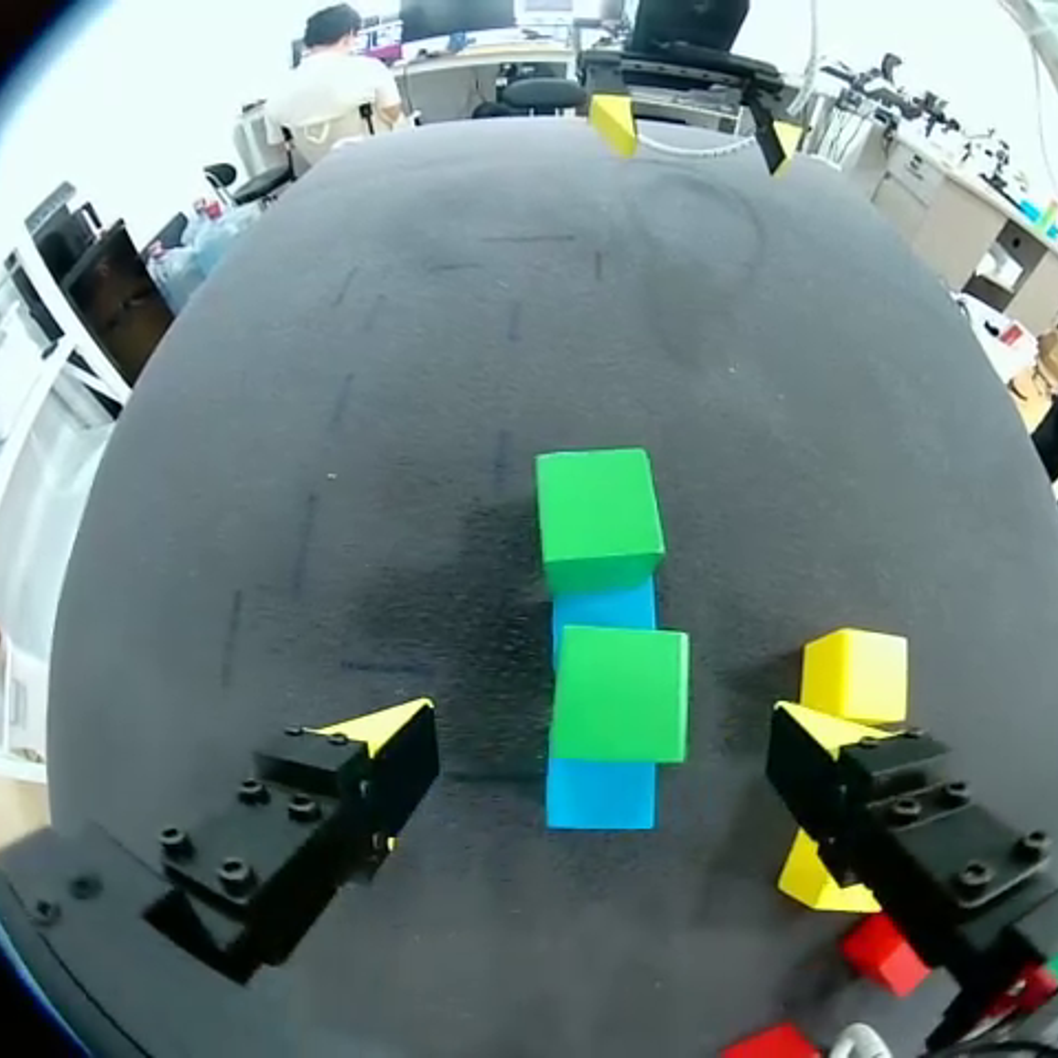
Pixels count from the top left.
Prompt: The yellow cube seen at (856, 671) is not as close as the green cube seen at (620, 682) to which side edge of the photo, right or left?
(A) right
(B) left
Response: B

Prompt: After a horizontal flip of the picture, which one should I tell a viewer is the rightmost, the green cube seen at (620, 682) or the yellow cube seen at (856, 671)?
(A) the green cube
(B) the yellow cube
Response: A

